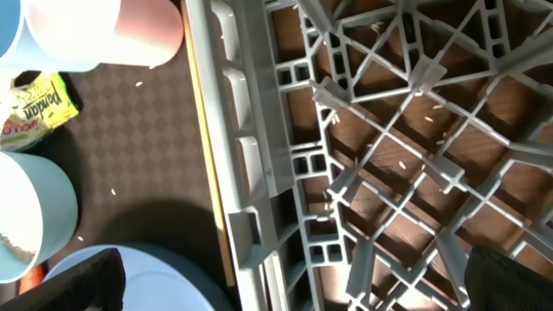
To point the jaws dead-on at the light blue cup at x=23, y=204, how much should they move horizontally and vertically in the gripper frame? 27.1 centimetres left and 11.0 centimetres down.
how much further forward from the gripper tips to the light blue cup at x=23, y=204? 20.1 centimetres.
